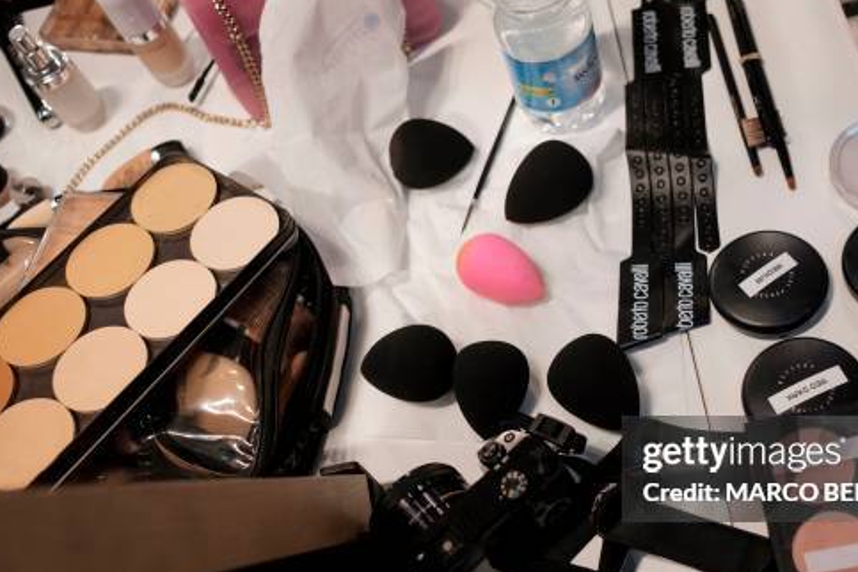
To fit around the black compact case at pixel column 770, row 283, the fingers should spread 6.9 centimeters.
